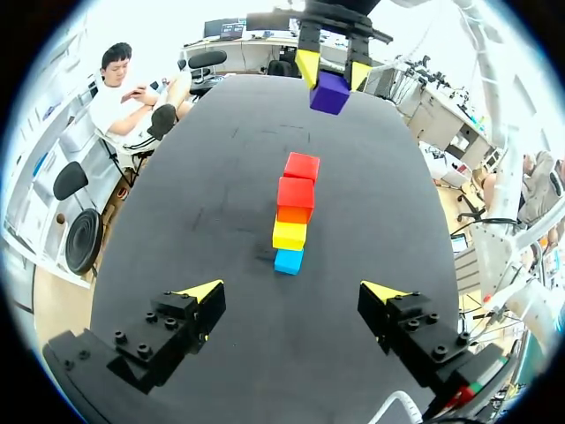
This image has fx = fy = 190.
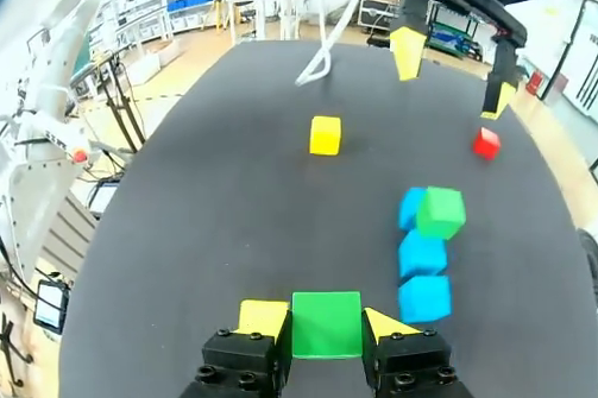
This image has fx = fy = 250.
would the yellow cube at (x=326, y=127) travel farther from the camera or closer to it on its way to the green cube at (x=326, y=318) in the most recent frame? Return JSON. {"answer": "closer"}
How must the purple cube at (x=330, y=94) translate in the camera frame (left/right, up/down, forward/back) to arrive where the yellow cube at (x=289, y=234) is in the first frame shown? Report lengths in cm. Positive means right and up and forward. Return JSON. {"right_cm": -3.8, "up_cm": -12.8, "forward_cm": 3.0}
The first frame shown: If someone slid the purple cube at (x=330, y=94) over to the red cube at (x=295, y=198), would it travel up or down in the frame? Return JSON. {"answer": "down"}
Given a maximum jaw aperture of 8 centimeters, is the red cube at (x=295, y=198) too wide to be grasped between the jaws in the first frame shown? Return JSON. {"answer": false}
